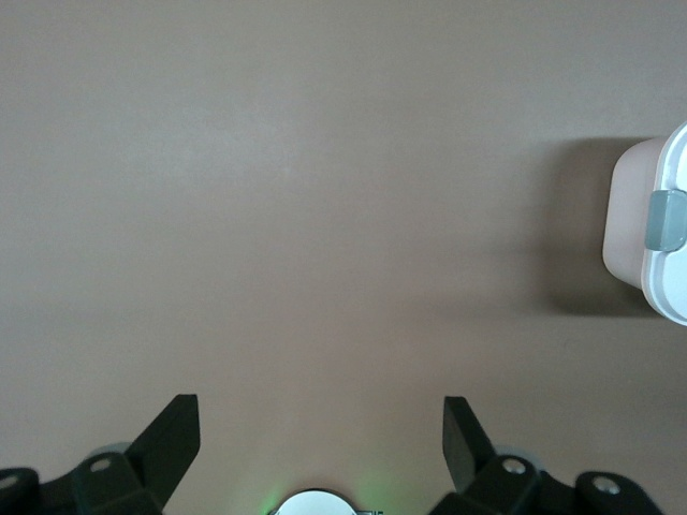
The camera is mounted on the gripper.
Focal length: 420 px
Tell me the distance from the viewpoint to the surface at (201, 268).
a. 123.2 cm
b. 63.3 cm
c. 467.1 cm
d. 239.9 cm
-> b
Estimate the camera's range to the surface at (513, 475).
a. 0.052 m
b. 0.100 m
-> b
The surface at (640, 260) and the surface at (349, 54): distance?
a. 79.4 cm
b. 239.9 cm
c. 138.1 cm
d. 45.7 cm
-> d
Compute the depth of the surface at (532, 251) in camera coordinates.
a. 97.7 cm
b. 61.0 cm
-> b
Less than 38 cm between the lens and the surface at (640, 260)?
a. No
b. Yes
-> a
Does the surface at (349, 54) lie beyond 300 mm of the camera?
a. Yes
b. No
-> a
